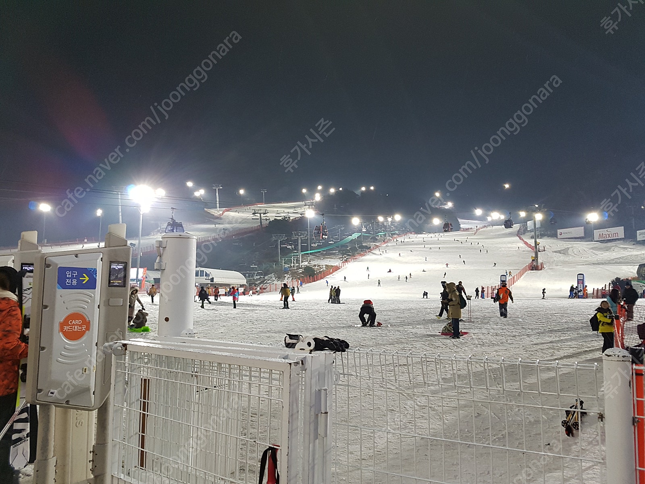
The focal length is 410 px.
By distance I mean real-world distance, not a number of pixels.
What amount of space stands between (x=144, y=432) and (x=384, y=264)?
46.0m

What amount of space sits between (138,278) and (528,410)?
3801 centimetres

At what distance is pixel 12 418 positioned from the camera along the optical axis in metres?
2.82

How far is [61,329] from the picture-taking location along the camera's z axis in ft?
9.10

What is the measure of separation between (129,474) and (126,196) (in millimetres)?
70436

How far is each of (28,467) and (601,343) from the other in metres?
10.1

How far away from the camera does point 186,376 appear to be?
2.90 m

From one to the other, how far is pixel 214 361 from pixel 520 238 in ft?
229

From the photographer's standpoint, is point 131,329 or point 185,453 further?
point 131,329

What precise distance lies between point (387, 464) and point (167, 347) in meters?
1.69

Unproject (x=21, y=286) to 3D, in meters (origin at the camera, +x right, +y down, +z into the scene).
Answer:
(-2.24, 0.33, 3.05)

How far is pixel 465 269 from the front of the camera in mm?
41562

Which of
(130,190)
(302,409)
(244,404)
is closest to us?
(302,409)

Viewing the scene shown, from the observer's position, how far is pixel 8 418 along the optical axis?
2777 millimetres

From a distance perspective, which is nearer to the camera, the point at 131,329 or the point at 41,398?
the point at 41,398

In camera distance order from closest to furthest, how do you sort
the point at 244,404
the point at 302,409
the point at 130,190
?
the point at 302,409, the point at 244,404, the point at 130,190

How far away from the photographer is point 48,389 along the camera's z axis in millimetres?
2697

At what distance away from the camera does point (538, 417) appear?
4.27 meters

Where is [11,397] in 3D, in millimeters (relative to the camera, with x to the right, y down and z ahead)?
(-2116, 1062, 2789)

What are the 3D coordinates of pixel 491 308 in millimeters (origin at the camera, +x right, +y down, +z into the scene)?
(7630, 3010, 18469)

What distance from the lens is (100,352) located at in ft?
9.28

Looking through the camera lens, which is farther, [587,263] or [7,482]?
[587,263]

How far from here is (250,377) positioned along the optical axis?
2.04m
